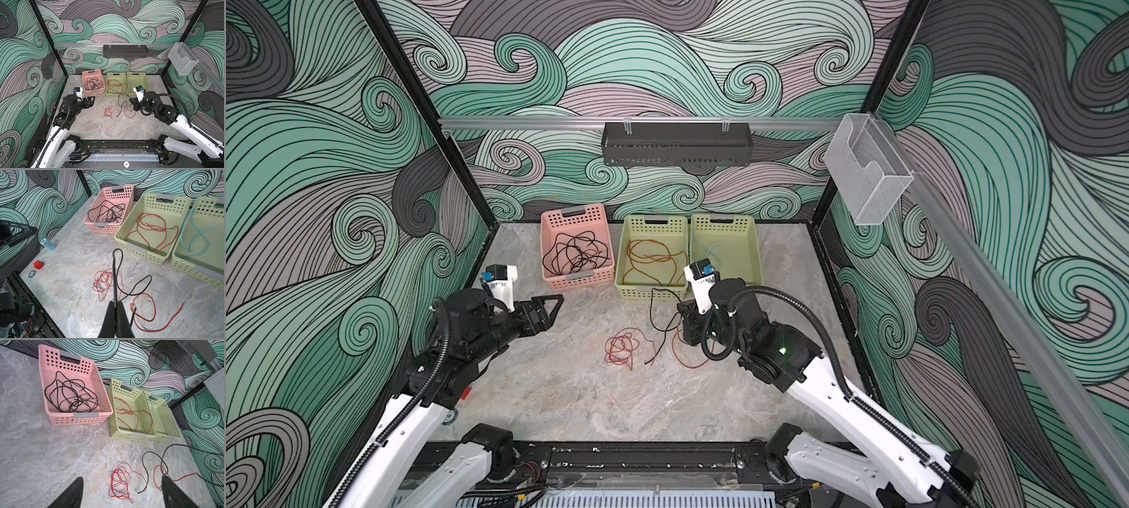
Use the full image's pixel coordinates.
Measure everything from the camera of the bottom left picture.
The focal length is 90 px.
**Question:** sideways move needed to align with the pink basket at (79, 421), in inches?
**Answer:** Left by 6.0 inches

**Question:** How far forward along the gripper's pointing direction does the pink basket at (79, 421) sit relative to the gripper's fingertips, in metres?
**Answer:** ~0.258 metres

